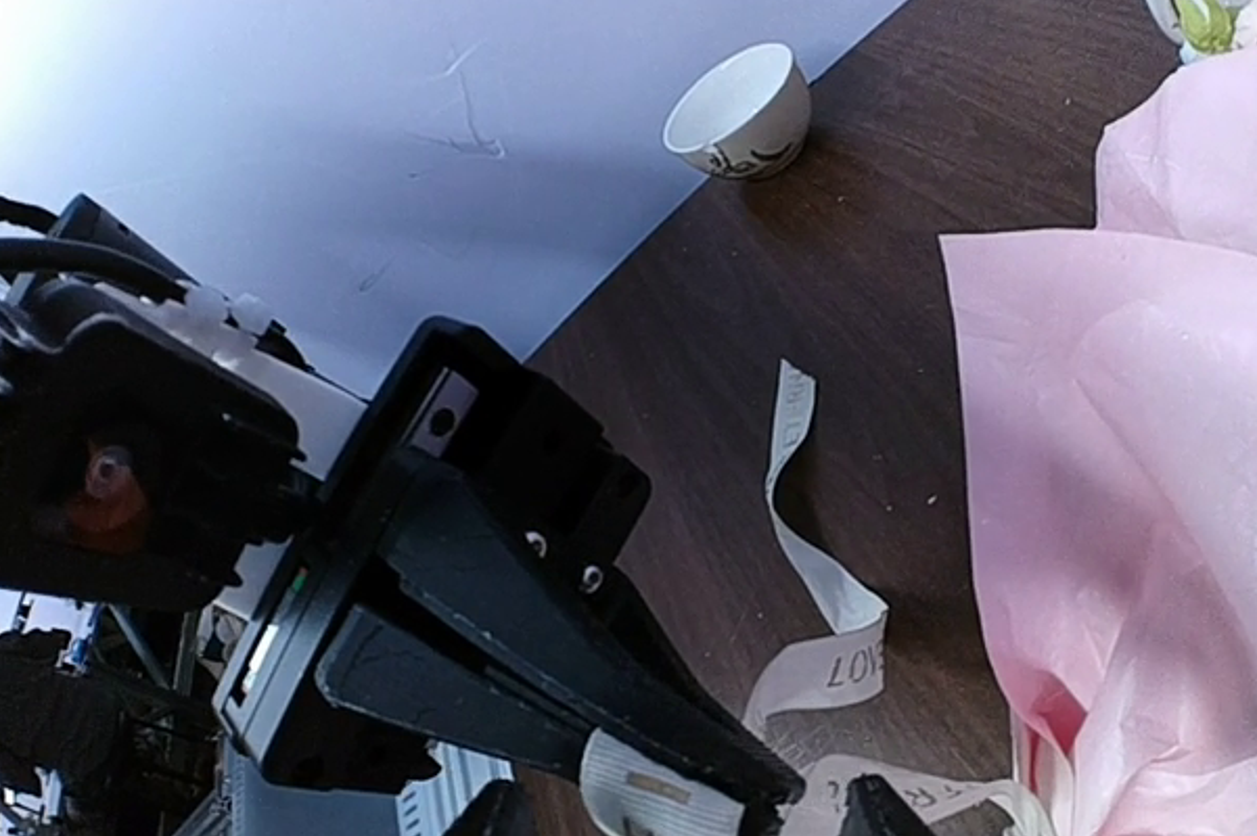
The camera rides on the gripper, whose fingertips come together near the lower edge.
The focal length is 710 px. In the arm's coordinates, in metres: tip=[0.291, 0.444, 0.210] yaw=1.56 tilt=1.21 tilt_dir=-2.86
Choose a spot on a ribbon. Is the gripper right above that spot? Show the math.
Ribbon: at (668, 809)
Spot straight below the gripper: (685, 814)
Error right in the image: about -0.002 m
Error up in the image: about 0.001 m
Image right, in the arm's axes = (cos(yaw), sin(yaw)) = (cos(1.56), sin(1.56)) = (0.011, 1.000)
Image up, in the arm's axes = (-sin(yaw), cos(yaw)) = (-1.000, 0.011)
Move = error right * image right + error up * image up = -0.002 * (0.011, 1.000) + 0.001 * (-1.000, 0.011) = (-0.001, -0.002) m
Goal = tip + move = (0.291, 0.444) + (-0.001, -0.002) = (0.290, 0.442) m
Distance to move = sqrt((-0.001)^2 + (-0.002)^2) = 0.002 m
Lined up (within 0.02 m)? 0.002 < 0.02, so yes
